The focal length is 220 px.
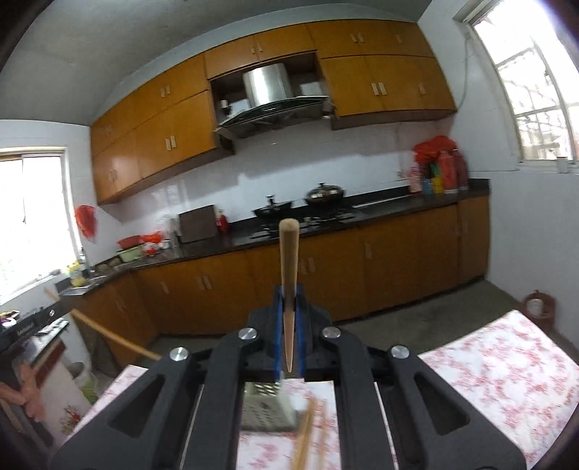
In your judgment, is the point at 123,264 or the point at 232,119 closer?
the point at 232,119

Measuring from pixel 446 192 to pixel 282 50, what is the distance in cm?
174.5

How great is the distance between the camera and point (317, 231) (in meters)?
1.382

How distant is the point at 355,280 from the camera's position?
4.701ft

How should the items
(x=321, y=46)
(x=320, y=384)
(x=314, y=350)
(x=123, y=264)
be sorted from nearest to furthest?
(x=314, y=350)
(x=320, y=384)
(x=321, y=46)
(x=123, y=264)

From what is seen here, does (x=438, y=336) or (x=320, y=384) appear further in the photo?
(x=438, y=336)

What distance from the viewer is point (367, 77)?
1.292 m

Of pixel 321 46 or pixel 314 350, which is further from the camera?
pixel 321 46

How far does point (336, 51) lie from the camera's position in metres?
1.257

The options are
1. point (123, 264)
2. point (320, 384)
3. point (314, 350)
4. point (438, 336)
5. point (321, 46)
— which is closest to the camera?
point (314, 350)

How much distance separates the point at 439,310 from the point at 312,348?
5.653 ft

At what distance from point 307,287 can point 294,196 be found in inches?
32.18

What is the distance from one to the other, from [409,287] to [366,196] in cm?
85.4

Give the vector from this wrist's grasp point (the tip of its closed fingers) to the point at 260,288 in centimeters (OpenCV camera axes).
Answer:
(-19.5, 32.5, 137.5)

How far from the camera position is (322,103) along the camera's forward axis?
4.438 feet

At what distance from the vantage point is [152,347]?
5.180ft

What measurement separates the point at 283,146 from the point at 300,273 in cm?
110.0

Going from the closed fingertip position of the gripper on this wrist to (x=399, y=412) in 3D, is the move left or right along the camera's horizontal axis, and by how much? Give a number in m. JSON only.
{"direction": "right", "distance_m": 0.033}

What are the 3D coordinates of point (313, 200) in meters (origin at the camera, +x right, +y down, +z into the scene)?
(0.175, -0.252, 1.557)

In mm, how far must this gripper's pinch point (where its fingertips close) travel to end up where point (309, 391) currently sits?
402

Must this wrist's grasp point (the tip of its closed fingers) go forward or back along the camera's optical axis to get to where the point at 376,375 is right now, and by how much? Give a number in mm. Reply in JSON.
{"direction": "back", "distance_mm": 65}

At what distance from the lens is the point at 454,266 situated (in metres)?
1.334

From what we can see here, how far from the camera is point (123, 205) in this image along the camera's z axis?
2.112 m

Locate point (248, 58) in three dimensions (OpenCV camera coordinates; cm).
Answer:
(-31.7, -141.1, 132.7)

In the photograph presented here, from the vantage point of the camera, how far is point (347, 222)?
1.361 meters

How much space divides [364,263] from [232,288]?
36.60 inches

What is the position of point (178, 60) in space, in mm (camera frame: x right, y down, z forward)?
(-1008, -1603, 1366)
